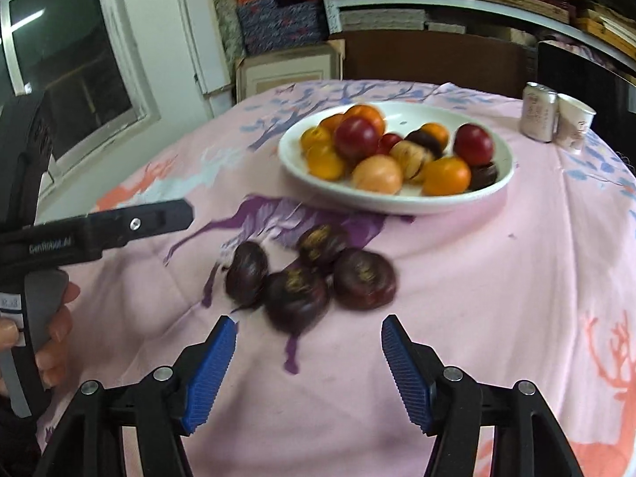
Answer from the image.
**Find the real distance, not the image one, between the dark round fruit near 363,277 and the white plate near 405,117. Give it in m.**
About 0.294m

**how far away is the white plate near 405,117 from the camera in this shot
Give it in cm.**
About 34.1cm

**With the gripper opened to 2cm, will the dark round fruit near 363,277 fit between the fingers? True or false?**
False

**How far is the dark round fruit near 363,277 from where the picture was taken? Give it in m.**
About 0.160m

